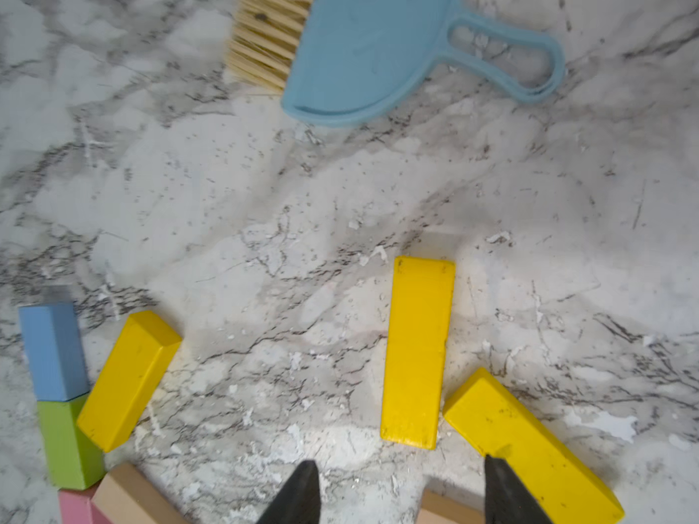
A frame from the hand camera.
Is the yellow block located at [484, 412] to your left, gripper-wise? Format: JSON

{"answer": false}

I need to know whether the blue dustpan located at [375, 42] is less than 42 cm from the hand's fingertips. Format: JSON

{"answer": true}

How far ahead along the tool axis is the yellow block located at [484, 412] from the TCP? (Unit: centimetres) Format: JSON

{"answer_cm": 6.0}

